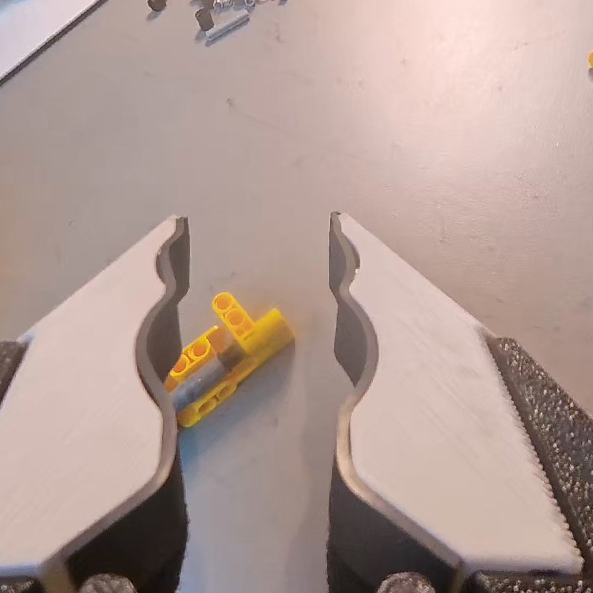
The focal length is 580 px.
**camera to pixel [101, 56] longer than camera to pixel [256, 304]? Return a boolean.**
True

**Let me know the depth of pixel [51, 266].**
Depth: 0.235 metres.

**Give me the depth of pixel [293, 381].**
It's roughly 0.184 metres from the lens.

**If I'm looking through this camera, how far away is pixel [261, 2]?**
Approximately 0.288 metres.

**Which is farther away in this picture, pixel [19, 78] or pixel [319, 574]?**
Pixel [19, 78] is further.

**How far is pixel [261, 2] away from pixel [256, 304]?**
Just about 0.175 metres.

